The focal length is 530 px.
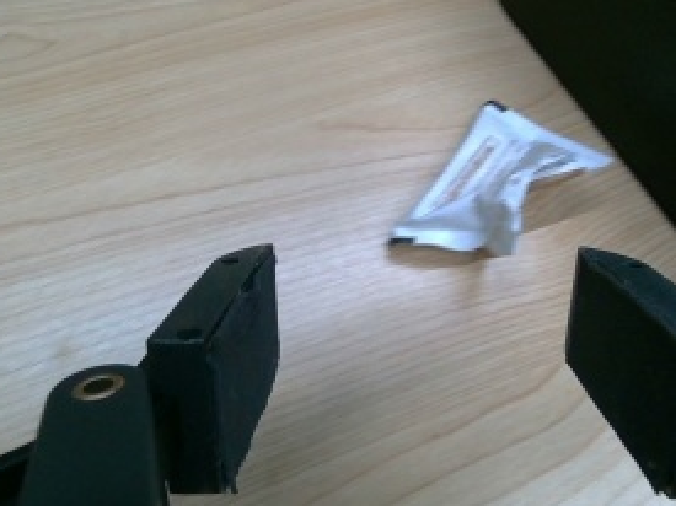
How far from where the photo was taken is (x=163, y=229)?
14.8cm

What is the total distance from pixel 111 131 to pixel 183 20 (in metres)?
0.050

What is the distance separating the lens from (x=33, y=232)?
143 millimetres

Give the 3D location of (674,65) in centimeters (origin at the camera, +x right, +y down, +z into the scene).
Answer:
(9.7, -5.4, 14.7)

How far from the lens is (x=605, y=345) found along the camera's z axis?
0.271 feet

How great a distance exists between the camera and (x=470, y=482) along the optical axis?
0.128m

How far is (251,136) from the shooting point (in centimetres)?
16.4

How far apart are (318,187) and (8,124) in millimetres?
90

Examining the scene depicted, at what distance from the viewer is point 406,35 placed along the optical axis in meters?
0.191

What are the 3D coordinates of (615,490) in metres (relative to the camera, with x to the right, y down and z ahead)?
(0.071, 0.060, 0.130)

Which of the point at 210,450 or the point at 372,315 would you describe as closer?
the point at 210,450

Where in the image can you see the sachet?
(495, 182)

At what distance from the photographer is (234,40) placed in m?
0.180

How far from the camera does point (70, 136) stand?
6.18 inches

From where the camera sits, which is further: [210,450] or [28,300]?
[28,300]

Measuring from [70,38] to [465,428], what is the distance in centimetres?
16.7

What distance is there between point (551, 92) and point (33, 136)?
16.8 centimetres

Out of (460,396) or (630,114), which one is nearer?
(460,396)
